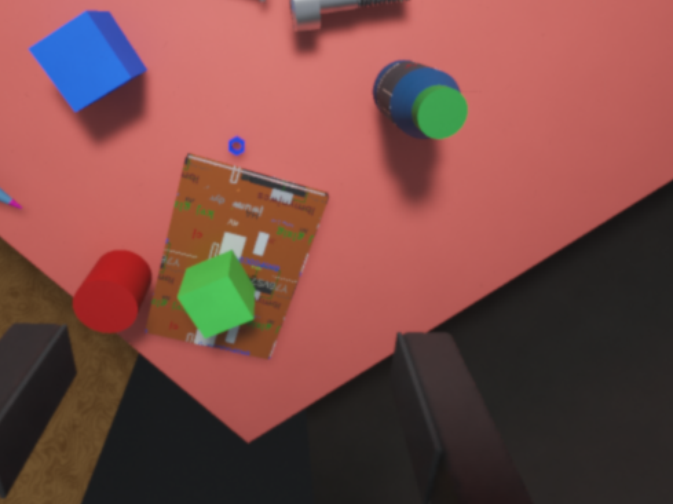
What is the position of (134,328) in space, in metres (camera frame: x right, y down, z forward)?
(-0.195, 0.072, 0.432)

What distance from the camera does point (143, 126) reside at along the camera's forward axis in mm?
346

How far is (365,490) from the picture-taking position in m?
0.561

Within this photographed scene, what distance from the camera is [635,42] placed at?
370mm

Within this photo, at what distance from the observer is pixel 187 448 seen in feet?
5.425

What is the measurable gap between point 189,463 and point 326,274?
61.06 inches

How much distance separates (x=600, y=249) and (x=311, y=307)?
0.385 meters

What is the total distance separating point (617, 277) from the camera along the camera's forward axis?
1.856ft

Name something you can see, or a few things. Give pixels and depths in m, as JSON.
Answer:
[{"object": "book", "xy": [256, 237], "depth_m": 0.392}, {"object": "cube", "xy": [88, 58], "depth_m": 0.278}, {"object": "nut", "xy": [234, 150], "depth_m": 0.360}, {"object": "bottle", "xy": [420, 99], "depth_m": 0.276}]

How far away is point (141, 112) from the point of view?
1.120 ft

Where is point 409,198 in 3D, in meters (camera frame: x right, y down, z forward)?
(0.061, -0.047, 0.407)

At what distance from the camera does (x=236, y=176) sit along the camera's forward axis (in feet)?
1.194

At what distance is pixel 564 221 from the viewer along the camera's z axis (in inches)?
17.24

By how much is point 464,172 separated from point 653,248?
0.303 meters
